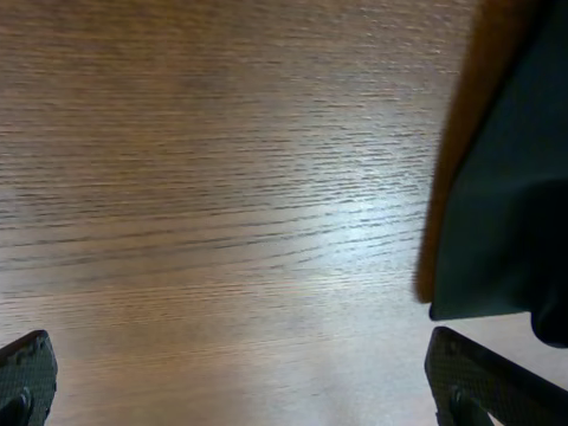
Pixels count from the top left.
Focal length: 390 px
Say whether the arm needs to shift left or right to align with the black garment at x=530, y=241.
Right.
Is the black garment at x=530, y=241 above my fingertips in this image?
Yes.
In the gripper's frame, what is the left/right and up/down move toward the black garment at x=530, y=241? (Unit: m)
Right: 0.142 m, down: 0.023 m.
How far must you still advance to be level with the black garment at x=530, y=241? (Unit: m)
0.092 m.
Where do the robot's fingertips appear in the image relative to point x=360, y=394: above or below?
Above.
